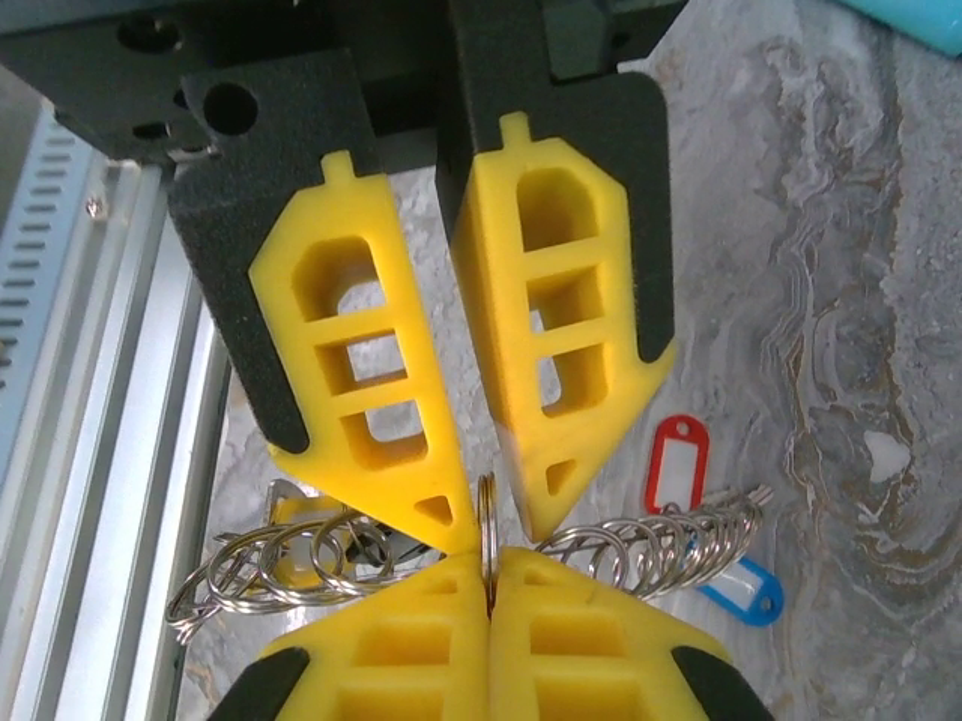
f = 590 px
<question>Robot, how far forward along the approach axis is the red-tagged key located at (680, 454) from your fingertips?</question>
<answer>5.5 in</answer>
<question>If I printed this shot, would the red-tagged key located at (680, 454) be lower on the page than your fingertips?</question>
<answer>no</answer>
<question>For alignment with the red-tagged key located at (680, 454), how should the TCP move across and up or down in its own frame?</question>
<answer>right by 3.3 in, then down by 2.8 in</answer>
